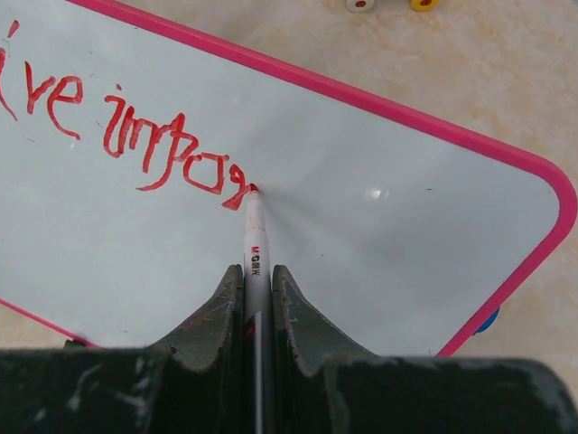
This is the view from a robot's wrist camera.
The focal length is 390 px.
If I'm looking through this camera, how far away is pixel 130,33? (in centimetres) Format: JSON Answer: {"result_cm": 17}
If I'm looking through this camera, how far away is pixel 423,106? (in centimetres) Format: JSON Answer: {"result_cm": 39}
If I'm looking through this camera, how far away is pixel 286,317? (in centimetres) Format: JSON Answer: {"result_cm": 9}
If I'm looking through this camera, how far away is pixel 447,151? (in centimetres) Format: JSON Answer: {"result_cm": 16}
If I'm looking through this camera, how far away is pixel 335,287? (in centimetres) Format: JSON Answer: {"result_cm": 21}
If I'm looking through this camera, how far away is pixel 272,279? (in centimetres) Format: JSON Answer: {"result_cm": 13}
